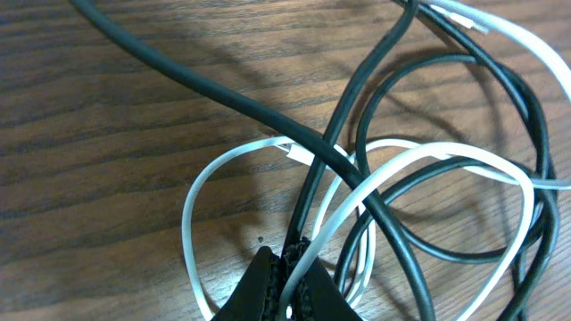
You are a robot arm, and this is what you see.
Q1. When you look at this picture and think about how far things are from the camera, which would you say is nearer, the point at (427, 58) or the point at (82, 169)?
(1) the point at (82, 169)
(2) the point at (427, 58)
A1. 1

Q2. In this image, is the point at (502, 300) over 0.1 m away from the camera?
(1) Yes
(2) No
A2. 1

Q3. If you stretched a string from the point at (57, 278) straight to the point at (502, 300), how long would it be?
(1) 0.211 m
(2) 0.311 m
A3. 1

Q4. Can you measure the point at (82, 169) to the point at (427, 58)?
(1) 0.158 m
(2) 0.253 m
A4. 1

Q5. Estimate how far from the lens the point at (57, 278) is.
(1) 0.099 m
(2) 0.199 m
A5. 1

